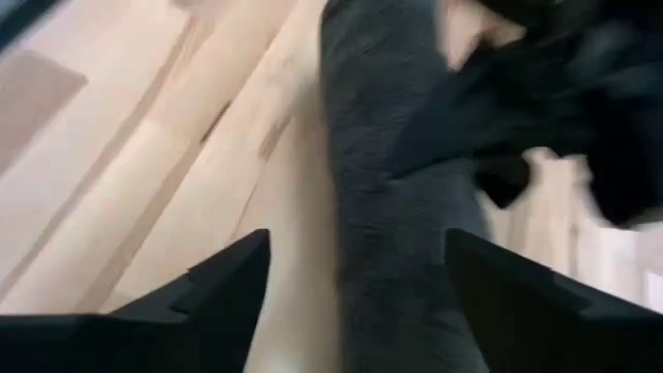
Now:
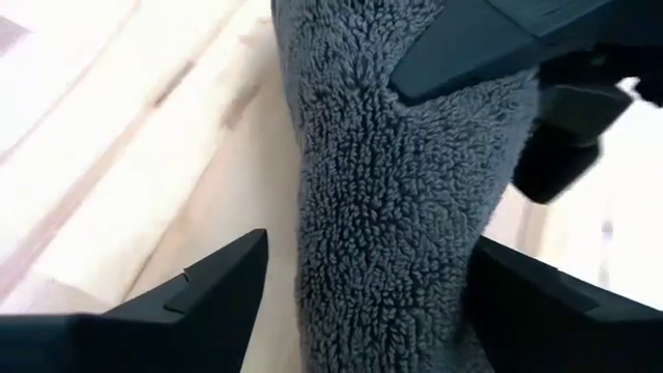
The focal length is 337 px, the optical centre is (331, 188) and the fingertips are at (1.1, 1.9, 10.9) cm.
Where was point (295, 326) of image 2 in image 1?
[336, 324]
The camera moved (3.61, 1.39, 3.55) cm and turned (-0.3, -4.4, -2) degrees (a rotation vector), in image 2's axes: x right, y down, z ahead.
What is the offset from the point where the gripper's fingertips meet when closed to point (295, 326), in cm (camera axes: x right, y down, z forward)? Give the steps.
In image 1: (336, 324)
Lens distortion: small
Without the rotation = (336, 324) rotated by (0.3, 4.4, 2) degrees = (357, 323)
Disparity in x = 357 - 295 = 62 px
Pixels from centre = 357 - 331 = 26 px
Depth = (focal length * move right - pixels from centre * move ahead) / disparity = (337 * 3.61 - 26 * 3.55) / 62 = (1216.57 - 92.3) / 62 = 1124.27 / 62 = 18.1 cm
Right of the camera = (x - centre x) * depth / focal length = (295 - 331) * 18.1 / 337 = -1.9 cm
Down from the camera = (y - centre y) * depth / focal length = (326 - 188) * 18.1 / 337 = 7.4 cm
From the fingertips = (right, down, depth) - fingertips = (-1.9, 7.4, 18.1) - (1.1, 1.9, 10.9) = (-3.0, 5.5, 7.2) cm
If I closed now, would that point be between the fingertips? no
